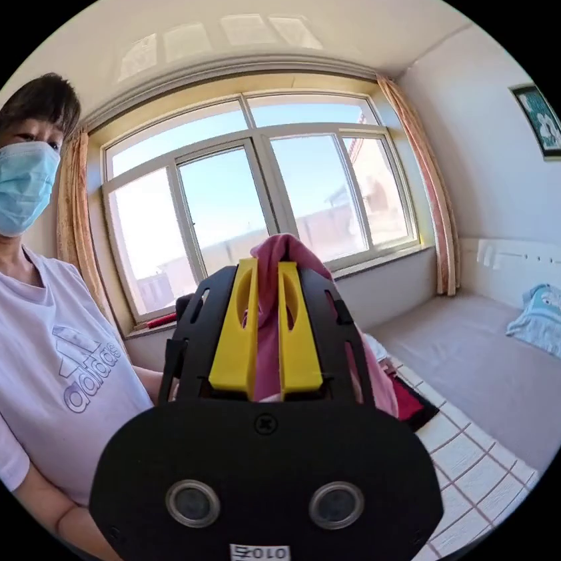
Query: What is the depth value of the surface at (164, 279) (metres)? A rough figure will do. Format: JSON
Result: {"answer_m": 1.6}
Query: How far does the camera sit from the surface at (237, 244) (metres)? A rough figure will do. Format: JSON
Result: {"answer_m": 1.6}
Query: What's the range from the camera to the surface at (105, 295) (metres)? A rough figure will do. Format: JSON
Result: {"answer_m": 1.2}
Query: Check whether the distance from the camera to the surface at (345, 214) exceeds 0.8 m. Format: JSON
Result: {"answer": true}
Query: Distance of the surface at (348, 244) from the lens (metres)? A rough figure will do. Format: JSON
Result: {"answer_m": 1.8}
